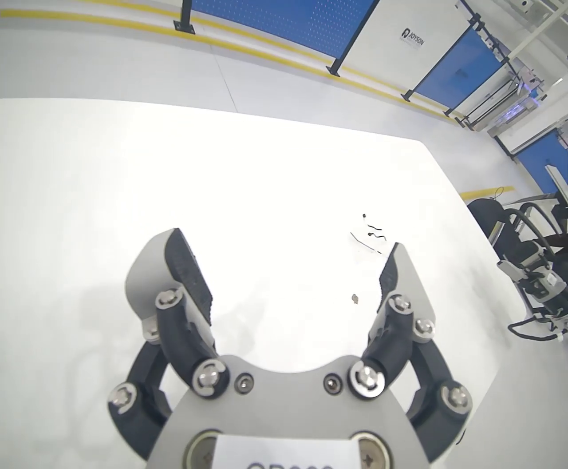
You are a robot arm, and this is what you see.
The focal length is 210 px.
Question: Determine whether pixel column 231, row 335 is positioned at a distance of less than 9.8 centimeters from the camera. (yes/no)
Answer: no

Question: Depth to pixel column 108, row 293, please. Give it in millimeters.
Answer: I'd say 174 millimeters.

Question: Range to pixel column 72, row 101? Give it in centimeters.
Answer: Depth: 22.7 centimeters.

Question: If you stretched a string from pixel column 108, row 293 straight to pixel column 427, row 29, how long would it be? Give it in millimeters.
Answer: It's about 3442 millimeters.

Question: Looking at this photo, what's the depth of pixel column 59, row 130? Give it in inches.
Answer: Roughly 8.1 inches.

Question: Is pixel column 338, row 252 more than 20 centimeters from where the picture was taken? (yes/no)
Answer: yes

